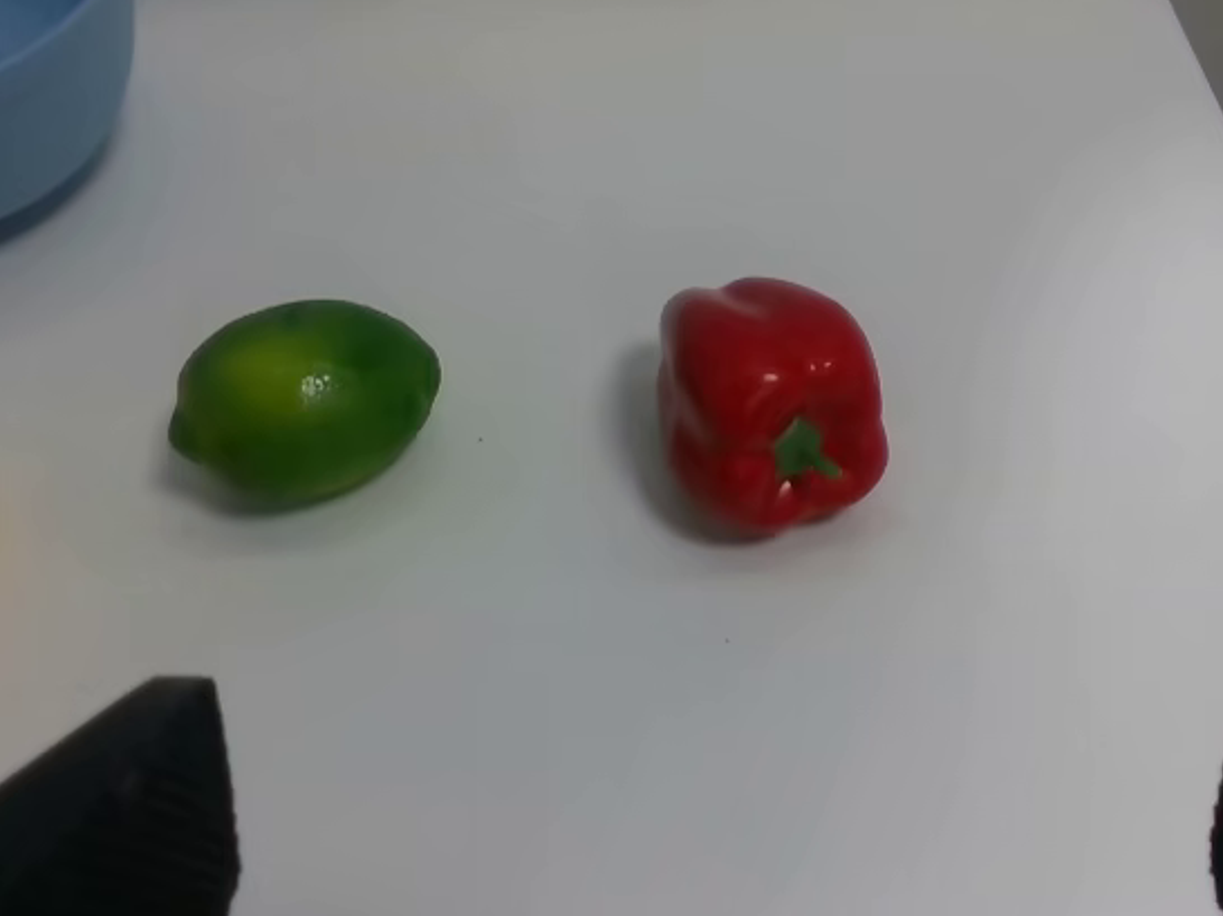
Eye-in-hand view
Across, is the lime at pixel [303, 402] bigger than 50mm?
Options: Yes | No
Yes
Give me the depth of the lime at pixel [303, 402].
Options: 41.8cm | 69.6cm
41.8cm
